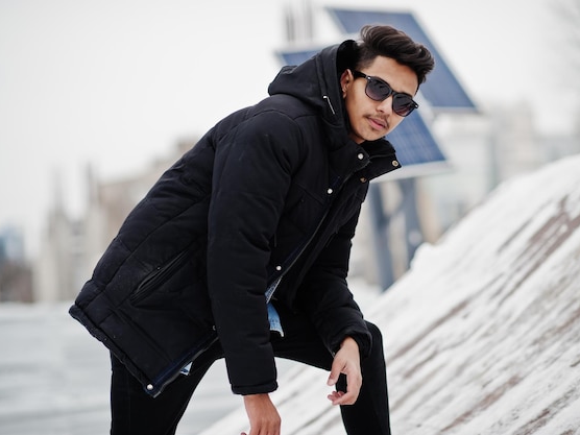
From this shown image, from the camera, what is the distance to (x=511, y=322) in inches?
188

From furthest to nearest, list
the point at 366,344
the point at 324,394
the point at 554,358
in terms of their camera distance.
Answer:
the point at 324,394 → the point at 554,358 → the point at 366,344

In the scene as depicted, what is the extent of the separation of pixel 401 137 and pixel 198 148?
32.2ft

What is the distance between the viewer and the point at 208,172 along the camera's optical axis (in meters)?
2.41

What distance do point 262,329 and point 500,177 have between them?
241 feet

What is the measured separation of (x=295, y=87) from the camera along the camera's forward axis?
246 centimetres

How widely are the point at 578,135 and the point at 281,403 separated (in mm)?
34634

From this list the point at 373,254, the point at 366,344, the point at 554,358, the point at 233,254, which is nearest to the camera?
the point at 233,254

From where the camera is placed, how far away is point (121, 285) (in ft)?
7.77

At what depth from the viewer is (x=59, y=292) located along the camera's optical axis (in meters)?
66.4

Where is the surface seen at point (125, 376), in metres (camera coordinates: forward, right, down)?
(2.46, -0.49, 0.47)

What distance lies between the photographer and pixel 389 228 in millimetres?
15770

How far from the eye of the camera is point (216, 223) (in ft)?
7.31

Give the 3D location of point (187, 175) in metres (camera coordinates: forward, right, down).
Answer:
(2.43, -0.30, -0.12)

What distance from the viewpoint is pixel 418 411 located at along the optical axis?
13.6ft

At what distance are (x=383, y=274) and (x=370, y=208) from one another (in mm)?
1367

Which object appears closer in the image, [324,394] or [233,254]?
[233,254]

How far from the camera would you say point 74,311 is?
239cm

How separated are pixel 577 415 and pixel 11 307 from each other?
30144mm

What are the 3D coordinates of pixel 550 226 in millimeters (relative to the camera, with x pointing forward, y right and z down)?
(5841, 1863, 67)

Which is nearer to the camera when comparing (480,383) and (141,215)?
(141,215)

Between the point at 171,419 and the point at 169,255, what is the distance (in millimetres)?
551
